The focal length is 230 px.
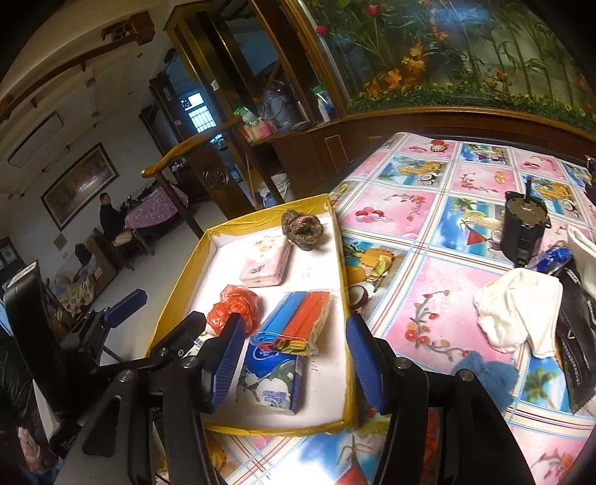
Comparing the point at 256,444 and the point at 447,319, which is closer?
the point at 256,444

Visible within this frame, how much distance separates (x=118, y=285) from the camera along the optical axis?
294.5cm

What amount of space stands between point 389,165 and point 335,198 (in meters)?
0.161

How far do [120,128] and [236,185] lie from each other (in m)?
4.759

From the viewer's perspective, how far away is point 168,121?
2832mm

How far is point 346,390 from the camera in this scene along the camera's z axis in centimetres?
13.5

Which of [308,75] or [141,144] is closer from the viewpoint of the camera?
[308,75]

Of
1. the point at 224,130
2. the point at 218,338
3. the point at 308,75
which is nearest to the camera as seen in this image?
the point at 218,338

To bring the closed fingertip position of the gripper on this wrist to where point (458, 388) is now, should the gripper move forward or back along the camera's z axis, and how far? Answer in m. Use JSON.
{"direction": "back", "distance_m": 0.074}

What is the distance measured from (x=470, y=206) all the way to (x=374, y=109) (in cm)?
120.5

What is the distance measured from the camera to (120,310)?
0.175 metres

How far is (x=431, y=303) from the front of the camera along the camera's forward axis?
0.197 meters

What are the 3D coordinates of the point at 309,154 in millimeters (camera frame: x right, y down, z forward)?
(108, -721, 1485)

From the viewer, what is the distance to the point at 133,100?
9.797 ft

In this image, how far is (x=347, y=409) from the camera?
0.124 m

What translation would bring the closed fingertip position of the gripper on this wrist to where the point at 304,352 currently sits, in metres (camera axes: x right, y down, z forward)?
(0.007, 0.040, 0.045)

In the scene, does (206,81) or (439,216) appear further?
(206,81)

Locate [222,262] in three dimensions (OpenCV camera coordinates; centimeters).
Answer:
(-12.2, 0.8, 38.0)

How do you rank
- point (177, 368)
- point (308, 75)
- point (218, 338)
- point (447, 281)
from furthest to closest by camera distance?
point (308, 75) → point (447, 281) → point (218, 338) → point (177, 368)

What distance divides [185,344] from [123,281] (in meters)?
3.888

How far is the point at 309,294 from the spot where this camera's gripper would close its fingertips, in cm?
11.1

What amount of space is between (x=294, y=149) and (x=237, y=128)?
78.7cm

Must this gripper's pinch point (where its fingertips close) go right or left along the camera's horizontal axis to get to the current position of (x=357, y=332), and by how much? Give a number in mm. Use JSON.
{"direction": "right", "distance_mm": 28}

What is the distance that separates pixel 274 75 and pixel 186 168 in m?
2.851

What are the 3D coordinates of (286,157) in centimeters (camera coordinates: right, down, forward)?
(-6.2, -77.1, 165.2)

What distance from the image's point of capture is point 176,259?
8.476ft

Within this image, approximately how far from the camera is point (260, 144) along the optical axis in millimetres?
1722
